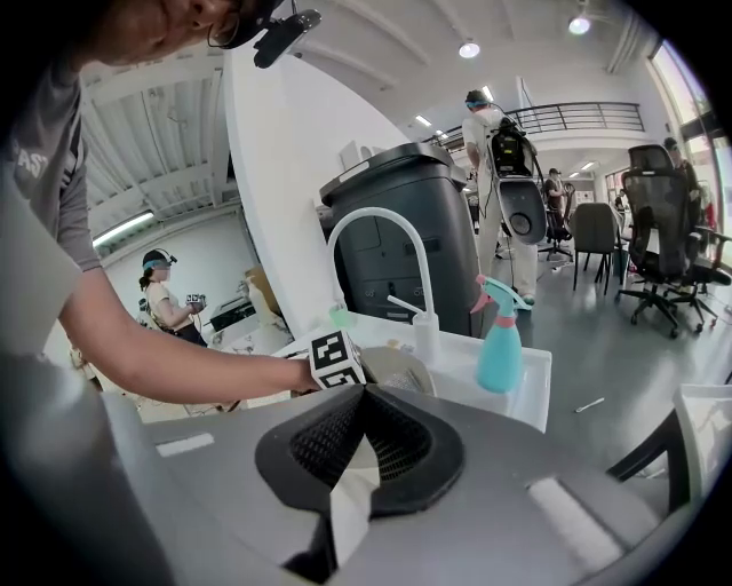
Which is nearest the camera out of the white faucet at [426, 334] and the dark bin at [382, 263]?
The white faucet.

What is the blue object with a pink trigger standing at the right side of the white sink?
A spray bottle.

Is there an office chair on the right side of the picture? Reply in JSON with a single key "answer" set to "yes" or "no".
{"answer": "yes"}

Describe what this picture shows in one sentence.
A fisheye view over a dark gripper shows a person reaching toward a white sink in a large bright room, with other people wearing headgear and several chairs in the background.

